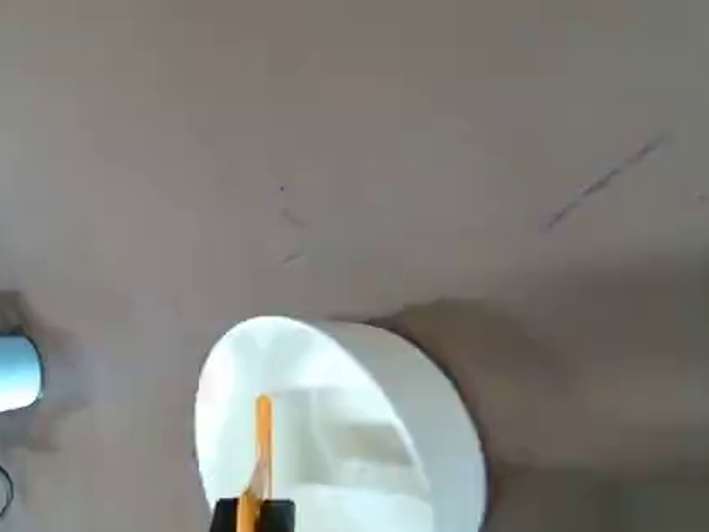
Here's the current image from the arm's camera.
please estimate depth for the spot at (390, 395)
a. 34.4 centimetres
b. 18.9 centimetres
b. 18.9 centimetres
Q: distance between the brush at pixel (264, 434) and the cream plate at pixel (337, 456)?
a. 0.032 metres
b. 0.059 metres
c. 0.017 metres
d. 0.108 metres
d. 0.108 metres
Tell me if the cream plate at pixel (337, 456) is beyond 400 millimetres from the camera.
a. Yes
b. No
b. No
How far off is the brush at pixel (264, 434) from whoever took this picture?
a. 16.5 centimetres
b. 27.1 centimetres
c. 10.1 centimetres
a. 16.5 centimetres
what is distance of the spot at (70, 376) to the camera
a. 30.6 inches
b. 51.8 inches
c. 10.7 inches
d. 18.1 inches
d. 18.1 inches
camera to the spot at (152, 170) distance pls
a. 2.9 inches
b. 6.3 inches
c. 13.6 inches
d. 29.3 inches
c. 13.6 inches
